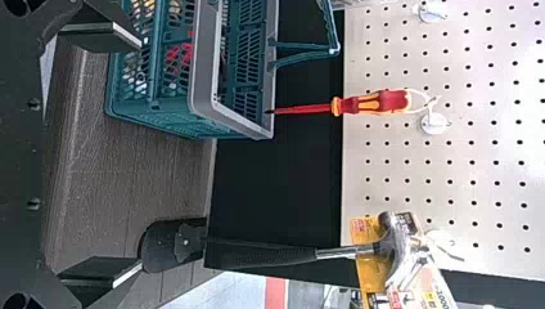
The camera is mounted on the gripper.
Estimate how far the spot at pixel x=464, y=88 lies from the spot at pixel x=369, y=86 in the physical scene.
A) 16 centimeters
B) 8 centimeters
A)
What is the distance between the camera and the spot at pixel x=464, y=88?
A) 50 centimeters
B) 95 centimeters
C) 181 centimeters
A)
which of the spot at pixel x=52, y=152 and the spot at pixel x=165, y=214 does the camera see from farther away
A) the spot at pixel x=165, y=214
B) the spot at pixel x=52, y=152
A)
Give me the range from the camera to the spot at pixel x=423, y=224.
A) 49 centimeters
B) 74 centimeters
A)
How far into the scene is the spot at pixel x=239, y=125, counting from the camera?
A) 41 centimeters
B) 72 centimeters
A)
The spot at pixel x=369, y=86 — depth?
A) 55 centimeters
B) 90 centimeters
A)
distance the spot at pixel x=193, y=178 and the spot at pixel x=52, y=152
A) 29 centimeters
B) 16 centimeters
A)
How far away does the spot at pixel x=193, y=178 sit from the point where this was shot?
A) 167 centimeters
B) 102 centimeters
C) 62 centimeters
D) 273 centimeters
C)
